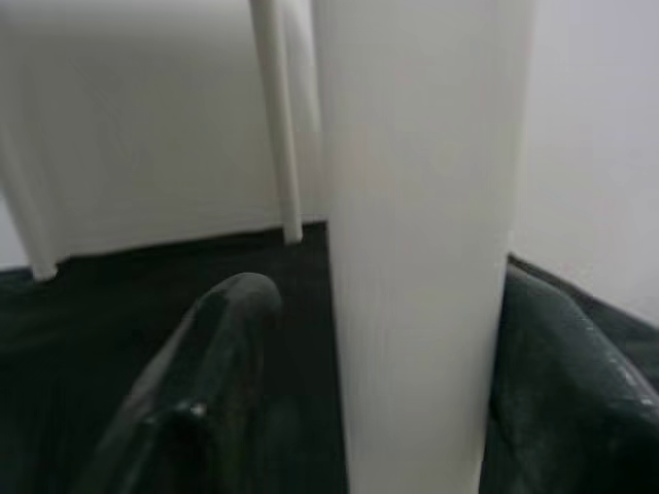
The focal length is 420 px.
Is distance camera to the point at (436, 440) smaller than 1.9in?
No
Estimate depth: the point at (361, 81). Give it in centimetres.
From the lens, the point at (361, 81) is about 6.1cm away.
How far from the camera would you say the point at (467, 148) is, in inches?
Seen from the camera, the point at (467, 148) lies at a depth of 2.7in.
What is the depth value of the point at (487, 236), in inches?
In camera coordinates, the point at (487, 236) has a depth of 2.7in.
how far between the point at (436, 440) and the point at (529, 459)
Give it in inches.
Going straight from the point at (436, 440) to the point at (529, 459) covers 0.6in.
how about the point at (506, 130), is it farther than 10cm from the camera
No
